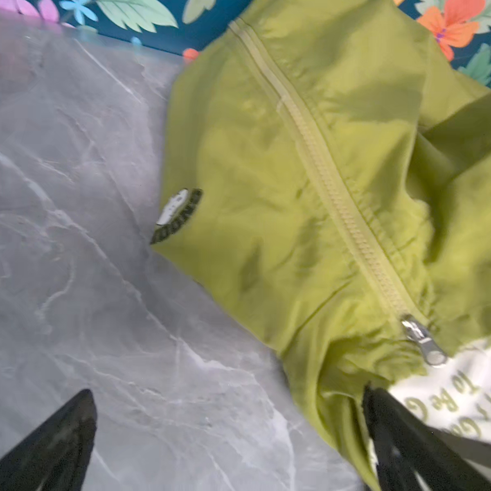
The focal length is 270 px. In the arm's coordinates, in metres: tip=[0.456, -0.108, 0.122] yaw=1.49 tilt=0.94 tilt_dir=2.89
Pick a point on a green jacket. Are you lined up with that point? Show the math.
Green jacket: at (385, 195)
Spot straight below the gripper: (196, 400)
Offset right in the picture ≈ 0.099 m
Offset up in the picture ≈ 0.104 m
Picture right, in the arm's axes = (cos(yaw), sin(yaw)) = (cos(1.49), sin(1.49)) = (0.081, 0.997)
Picture up, in the arm's axes = (-sin(yaw), cos(yaw)) = (-0.997, 0.081)
Move = offset right · picture right + offset up · picture up = 0.099 · (0.081, 0.997) + 0.104 · (-0.997, 0.081) = (-0.096, 0.107) m
New position = tip + move = (0.456, -0.108) + (-0.096, 0.107) = (0.360, -0.001) m
Distance to move = √((-0.096)² + 0.107²) = 0.144 m
Lined up (within 0.02 m)? 0.144 ≥ 0.02, so no
